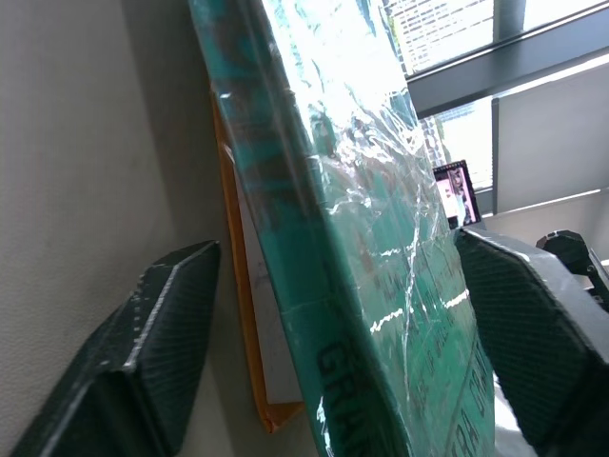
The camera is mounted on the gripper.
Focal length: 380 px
(1) Which lies at a shorter distance from the camera: the spot at 20,347 or the spot at 234,22?
Solution: The spot at 20,347 is closest.
(2) Camera-to-spot at 510,304 range, in inches? Round it.
Solution: That's 3 in.
(3) Depth of the spot at 527,402 from the viewer, in inches? Round it.
Solution: Maybe 3 in.
(4) How far is the spot at 63,256 from where the picture was taken, in inches? Round it.
Solution: It's about 3 in away.
(5) Measure the straight-line distance from the spot at 57,262 to the spot at 234,22. [inches] Round it.
Solution: About 3 in, straight-line.
(6) How far is the spot at 527,402 from the spot at 259,160, in inches? Round it.
Solution: approx 3 in
(7) Between the spot at 20,347 and the spot at 510,304, how far is it, in inches? Round it.
Solution: Around 4 in, point to point.
